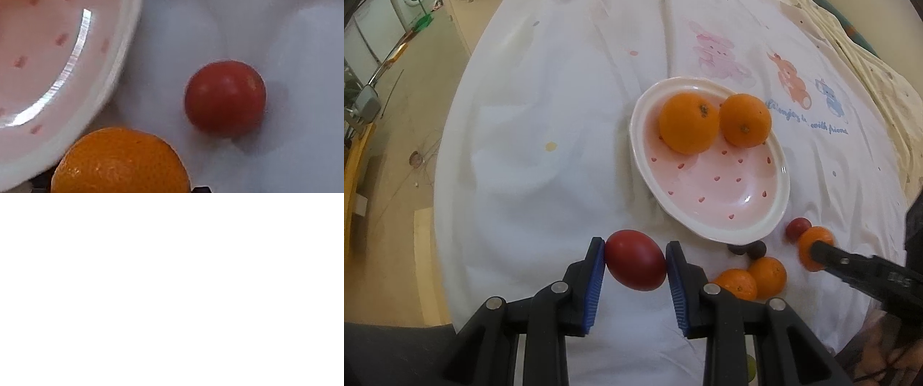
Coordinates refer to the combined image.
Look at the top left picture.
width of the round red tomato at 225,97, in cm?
3.0 cm

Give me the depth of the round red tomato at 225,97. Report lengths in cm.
13.5 cm

